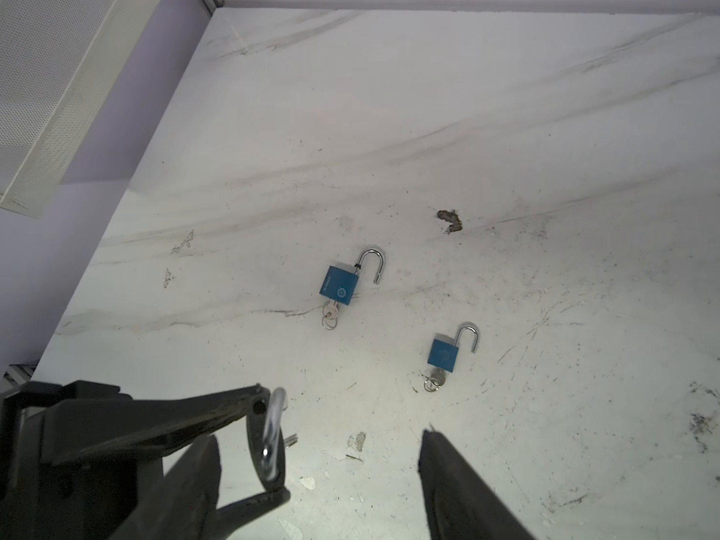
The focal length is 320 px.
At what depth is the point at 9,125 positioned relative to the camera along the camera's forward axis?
1.183ft

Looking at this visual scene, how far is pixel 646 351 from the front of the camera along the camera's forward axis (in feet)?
1.054

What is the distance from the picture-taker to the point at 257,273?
419 mm

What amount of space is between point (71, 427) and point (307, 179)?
0.375 meters

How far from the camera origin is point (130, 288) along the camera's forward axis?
45.8 centimetres

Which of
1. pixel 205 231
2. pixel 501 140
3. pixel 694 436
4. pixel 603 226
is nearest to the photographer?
pixel 694 436

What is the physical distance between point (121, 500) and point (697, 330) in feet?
1.419

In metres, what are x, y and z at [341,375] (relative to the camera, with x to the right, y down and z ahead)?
(-0.024, 0.110, 0.365)

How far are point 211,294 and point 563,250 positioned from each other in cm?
41.3

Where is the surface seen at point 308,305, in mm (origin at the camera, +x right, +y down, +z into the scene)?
(-65, 40, 393)

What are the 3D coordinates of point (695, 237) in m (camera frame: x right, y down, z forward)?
(0.296, -0.027, 0.336)

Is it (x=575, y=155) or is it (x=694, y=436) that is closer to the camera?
(x=694, y=436)

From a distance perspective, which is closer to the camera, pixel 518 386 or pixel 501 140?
pixel 518 386

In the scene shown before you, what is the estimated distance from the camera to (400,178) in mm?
411

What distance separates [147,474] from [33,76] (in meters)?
0.515

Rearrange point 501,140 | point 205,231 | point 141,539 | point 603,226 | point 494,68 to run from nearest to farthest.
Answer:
point 141,539, point 603,226, point 501,140, point 494,68, point 205,231

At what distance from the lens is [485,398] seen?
0.334 m

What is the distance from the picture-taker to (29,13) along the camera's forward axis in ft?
1.142

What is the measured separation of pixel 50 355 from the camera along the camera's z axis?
459mm

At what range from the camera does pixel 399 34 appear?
0.467 metres

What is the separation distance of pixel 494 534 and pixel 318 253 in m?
0.358

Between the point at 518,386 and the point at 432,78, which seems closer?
the point at 518,386

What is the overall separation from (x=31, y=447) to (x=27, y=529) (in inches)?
0.96
